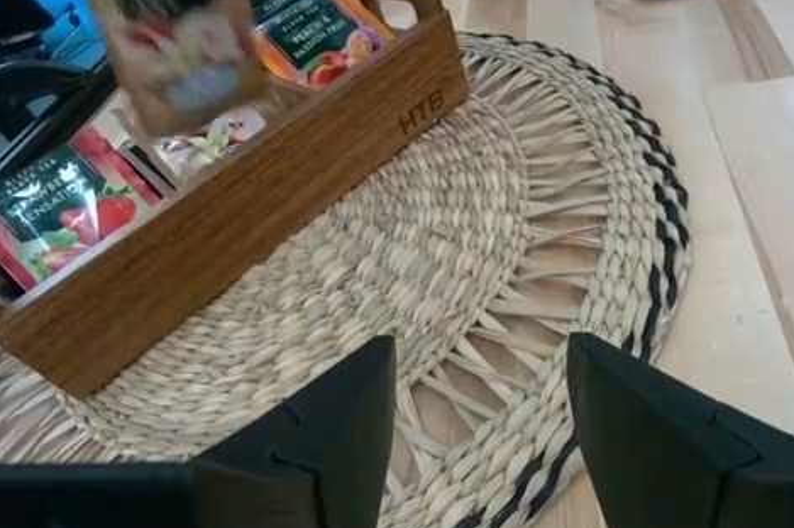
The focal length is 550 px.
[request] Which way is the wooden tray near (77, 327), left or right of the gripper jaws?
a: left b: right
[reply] a
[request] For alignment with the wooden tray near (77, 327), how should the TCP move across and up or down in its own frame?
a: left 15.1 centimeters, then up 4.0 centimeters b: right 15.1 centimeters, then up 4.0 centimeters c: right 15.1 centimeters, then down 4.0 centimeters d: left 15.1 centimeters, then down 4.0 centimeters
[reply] d
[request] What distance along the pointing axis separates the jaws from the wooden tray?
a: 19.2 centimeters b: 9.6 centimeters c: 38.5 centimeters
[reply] b
